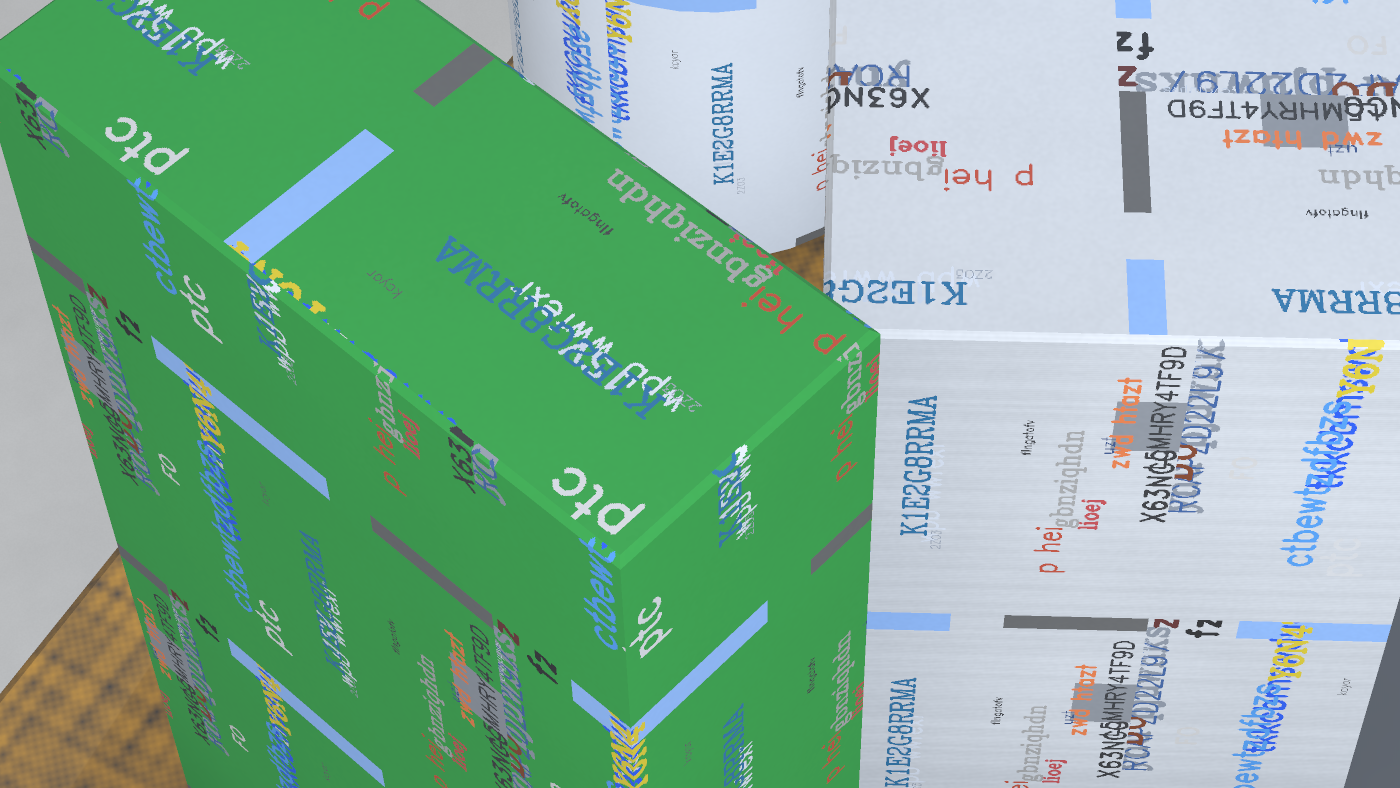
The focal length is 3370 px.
Out of the surface at column 880, row 661 and the surface at column 843, row 338, closest to the camera is the surface at column 843, row 338.
The surface at column 1363, row 57 and the surface at column 1017, row 745 sit about 11 centimetres from each other.
The surface at column 1047, row 620 is at a depth of 43 centimetres.
The direct distance between the surface at column 1380, row 465 and the surface at column 843, row 338 works out to 10 centimetres.
